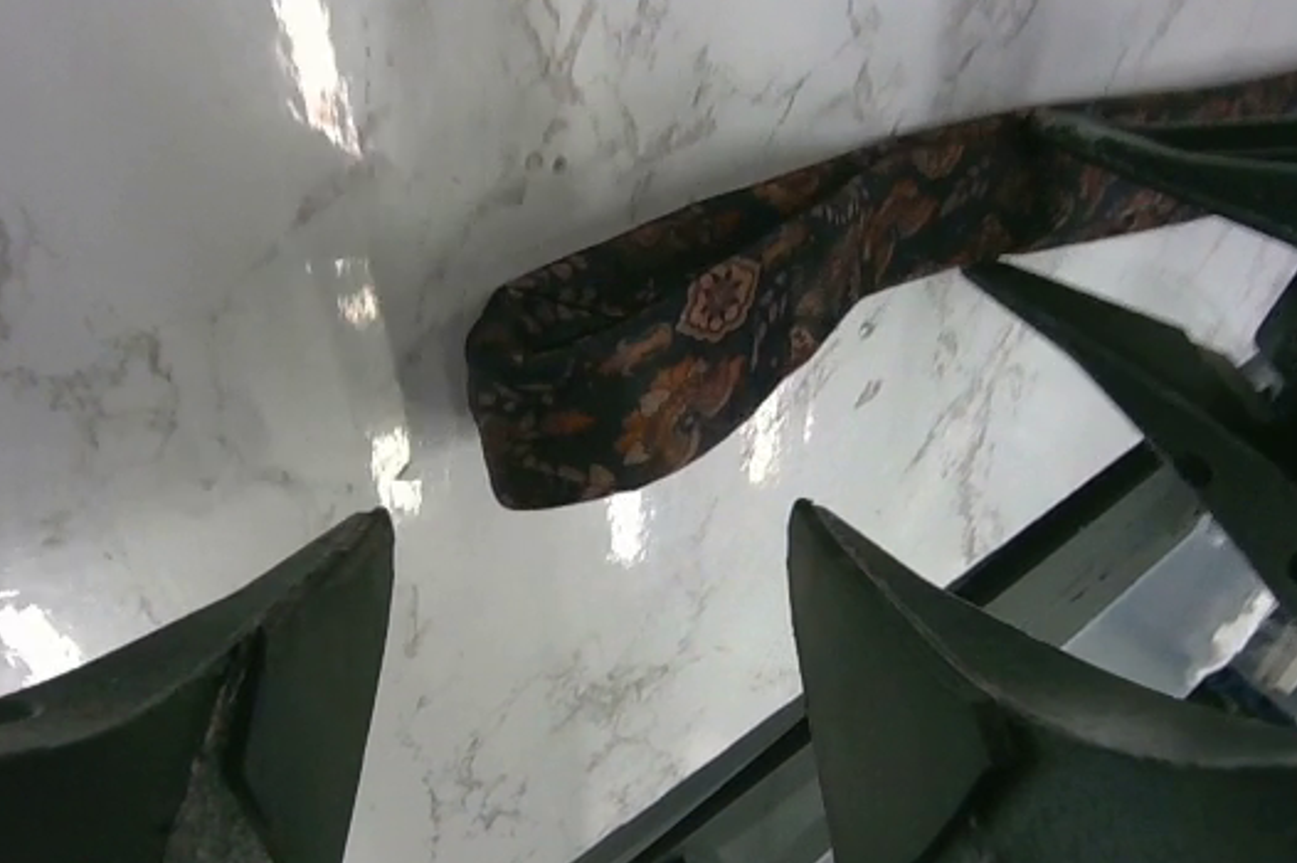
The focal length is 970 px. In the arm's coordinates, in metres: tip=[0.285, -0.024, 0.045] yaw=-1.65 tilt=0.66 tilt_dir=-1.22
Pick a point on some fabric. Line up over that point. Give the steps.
Fabric: pixel (622, 358)
Going straight down, the gripper lands at: (514, 458)
Gap right in the image ≈ 0.022 m
Gap up in the image ≈ 0.012 m
Image right, in the arm's axes = (cos(yaw), sin(yaw)) = (cos(-1.65), sin(-1.65)) = (-0.079, -0.997)
Image up, in the arm's axes = (-sin(yaw), cos(yaw)) = (0.997, -0.079)
Move = gap right · image right + gap up · image up = 0.022 · (-0.079, -0.997) + 0.012 · (0.997, -0.079) = (0.010, -0.023) m
New position = tip + move = (0.285, -0.024) + (0.010, -0.023) = (0.295, -0.047) m
Distance to move = √(0.010² + (-0.023)²) = 0.025 m
Lined up to begin with (within 0.02 m)? 0.025 ≥ 0.02, so no
